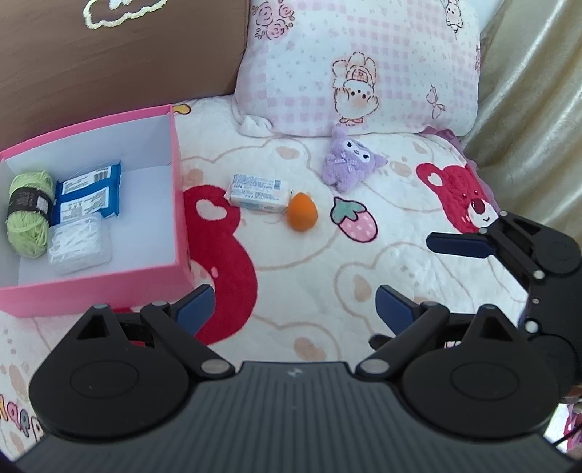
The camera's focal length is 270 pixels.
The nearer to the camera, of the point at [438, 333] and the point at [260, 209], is the point at [438, 333].
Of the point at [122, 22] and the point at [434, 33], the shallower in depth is the point at [122, 22].
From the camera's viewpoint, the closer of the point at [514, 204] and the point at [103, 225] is the point at [103, 225].
